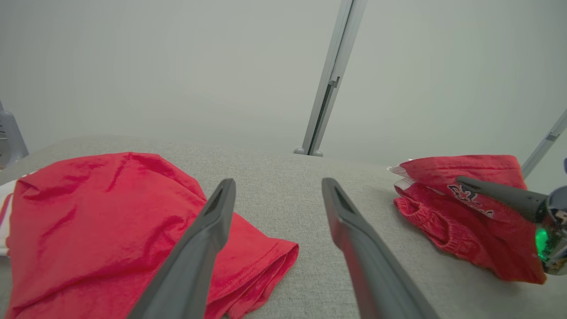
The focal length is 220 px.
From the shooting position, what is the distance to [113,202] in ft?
0.594

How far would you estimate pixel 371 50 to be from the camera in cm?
66.4

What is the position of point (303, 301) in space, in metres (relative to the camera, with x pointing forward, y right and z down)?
(0.191, 0.017, 0.116)

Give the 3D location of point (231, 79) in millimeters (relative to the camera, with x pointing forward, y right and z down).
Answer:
(663, -161, -278)

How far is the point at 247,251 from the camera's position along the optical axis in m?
0.194

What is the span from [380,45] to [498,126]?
63.5 centimetres

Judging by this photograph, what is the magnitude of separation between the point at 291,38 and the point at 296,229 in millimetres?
583

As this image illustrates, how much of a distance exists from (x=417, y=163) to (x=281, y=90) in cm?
50.8

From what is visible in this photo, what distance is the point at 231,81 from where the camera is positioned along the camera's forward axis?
0.666 meters

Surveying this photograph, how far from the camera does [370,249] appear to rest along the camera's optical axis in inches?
2.66

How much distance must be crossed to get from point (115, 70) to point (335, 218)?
2.596ft

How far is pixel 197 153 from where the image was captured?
1.263 feet

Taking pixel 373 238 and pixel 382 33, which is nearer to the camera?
pixel 373 238

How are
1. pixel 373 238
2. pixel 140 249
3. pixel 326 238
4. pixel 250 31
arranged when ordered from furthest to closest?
pixel 250 31 → pixel 326 238 → pixel 140 249 → pixel 373 238

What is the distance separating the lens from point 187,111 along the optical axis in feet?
2.287

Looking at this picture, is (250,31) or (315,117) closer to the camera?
(250,31)

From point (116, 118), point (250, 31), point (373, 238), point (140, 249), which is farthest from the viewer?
point (116, 118)

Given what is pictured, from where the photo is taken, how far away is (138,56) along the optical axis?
59.7 centimetres

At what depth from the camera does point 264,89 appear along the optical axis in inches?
27.16

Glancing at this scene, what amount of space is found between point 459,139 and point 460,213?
781mm

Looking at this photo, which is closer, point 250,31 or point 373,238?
point 373,238

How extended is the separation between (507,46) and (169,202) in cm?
109.0

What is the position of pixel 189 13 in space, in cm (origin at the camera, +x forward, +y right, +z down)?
(56.3, -25.3, -41.7)
